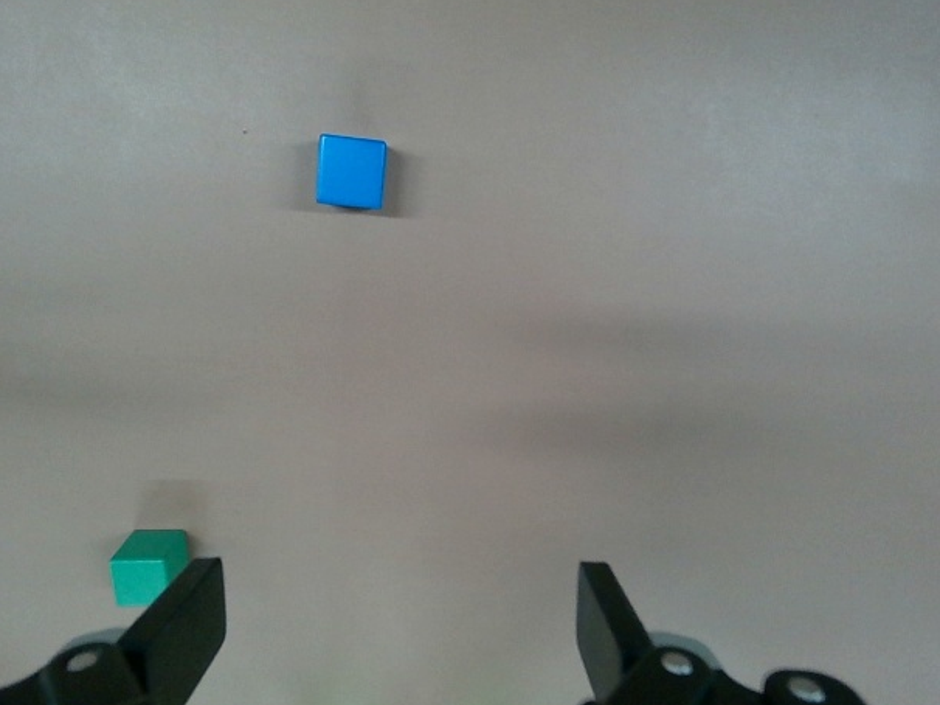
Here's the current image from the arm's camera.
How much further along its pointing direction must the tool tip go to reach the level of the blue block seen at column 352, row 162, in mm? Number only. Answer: 302
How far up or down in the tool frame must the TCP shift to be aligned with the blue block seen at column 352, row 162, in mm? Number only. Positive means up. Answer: 171
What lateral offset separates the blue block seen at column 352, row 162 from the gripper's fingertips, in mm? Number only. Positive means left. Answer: 56
